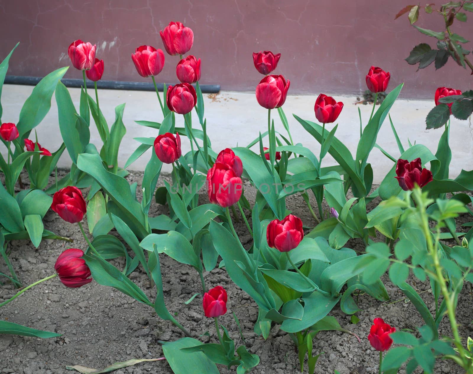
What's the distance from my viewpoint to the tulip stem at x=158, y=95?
About 1.4 m.
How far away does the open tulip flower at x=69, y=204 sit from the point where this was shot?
Somewhere near 1.1 m.
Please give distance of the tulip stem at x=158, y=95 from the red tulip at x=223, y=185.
I get 0.4 m.
